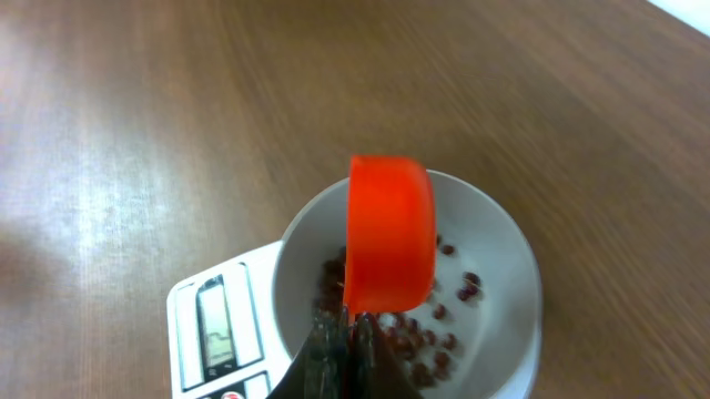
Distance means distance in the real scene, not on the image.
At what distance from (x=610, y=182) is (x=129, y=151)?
42.8 cm

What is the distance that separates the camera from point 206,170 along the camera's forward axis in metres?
0.329

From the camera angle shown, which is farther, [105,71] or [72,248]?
[105,71]

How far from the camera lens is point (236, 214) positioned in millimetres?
299

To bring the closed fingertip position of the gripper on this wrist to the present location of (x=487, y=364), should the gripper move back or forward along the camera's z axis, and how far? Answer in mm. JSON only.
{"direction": "forward", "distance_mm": 68}

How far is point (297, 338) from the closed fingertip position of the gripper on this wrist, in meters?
0.081

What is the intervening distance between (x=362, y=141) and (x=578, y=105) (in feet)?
0.635

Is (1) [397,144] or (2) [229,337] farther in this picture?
(1) [397,144]

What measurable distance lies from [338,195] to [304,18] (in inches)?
13.02

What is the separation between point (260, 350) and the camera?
0.218m

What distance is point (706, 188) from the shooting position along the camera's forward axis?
0.261 metres

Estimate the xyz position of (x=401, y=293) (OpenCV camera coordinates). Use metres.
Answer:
(0.014, 0.027, 0.104)

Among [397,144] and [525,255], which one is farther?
[397,144]

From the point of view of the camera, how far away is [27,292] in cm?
28.6

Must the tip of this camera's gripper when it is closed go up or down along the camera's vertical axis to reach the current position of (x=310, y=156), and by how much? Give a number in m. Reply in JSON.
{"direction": "up", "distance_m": 0.072}

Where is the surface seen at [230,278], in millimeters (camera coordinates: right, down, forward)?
(-83, 55, 246)

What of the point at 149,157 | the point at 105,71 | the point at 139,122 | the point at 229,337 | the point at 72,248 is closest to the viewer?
the point at 229,337

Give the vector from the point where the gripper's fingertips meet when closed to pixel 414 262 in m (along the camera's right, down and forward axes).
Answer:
(0.018, -0.017, 0.007)

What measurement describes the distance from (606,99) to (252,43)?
372mm

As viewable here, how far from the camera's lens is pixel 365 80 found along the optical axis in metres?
0.366

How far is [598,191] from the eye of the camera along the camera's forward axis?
0.886ft

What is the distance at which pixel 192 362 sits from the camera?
0.224 m

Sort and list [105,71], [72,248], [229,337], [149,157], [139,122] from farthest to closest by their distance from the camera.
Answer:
[105,71], [139,122], [149,157], [72,248], [229,337]

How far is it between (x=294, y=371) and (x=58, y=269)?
327 millimetres

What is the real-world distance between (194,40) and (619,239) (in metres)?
0.484

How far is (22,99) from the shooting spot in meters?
0.425

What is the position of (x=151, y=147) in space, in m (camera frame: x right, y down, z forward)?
(-0.197, -0.050, 0.353)
